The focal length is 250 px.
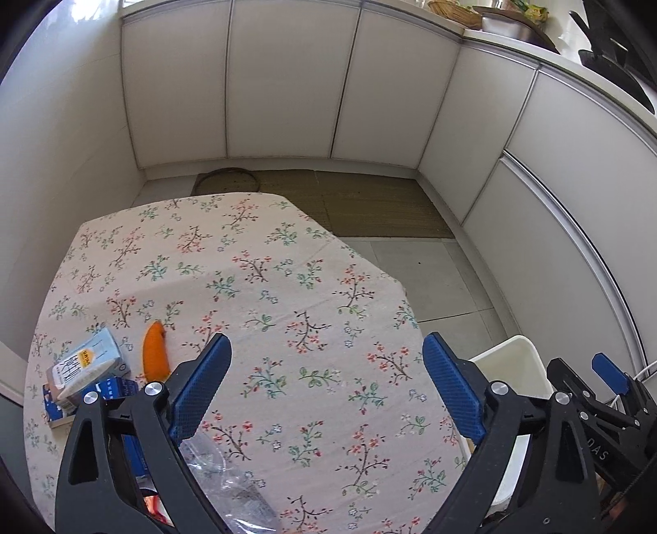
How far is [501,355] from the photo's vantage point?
1.082 ft

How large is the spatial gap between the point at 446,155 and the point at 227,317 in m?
0.93

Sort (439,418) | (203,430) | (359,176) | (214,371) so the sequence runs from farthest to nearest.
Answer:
1. (359,176)
2. (439,418)
3. (203,430)
4. (214,371)

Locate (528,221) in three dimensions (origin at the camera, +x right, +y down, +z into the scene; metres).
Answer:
(0.535, -0.126, 0.514)

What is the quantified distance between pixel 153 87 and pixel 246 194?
66.2 centimetres

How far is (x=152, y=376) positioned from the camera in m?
0.20

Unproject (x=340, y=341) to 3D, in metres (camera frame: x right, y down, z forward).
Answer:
(0.014, 0.085, 0.289)

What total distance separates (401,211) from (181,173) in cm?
90.2

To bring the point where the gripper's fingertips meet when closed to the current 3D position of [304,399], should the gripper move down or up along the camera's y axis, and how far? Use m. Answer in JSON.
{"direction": "down", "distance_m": 0.102}

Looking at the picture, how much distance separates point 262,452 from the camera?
0.20 meters

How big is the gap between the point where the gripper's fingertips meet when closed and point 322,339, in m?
0.16

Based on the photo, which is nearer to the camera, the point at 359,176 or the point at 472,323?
the point at 472,323

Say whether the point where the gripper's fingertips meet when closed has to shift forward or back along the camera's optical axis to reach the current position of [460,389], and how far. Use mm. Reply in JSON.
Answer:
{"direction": "back", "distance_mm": 58}

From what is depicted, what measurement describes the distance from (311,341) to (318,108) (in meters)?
0.80

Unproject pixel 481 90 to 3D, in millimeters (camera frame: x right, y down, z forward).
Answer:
(505, -589, 567)

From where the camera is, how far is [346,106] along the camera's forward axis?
769 millimetres

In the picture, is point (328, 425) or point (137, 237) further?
point (137, 237)

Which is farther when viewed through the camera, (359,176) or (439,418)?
(359,176)

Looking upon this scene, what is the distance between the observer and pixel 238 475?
17.5 centimetres

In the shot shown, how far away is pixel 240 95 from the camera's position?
665 mm

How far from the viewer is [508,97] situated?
0.47 m

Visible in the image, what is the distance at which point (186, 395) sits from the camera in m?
0.07

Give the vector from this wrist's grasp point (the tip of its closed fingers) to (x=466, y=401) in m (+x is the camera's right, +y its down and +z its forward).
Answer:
(0.046, 0.009, -0.064)

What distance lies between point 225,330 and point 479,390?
27.0cm

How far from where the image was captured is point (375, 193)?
972 millimetres

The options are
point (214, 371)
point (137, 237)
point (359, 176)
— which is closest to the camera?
point (214, 371)

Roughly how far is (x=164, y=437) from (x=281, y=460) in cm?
20.8
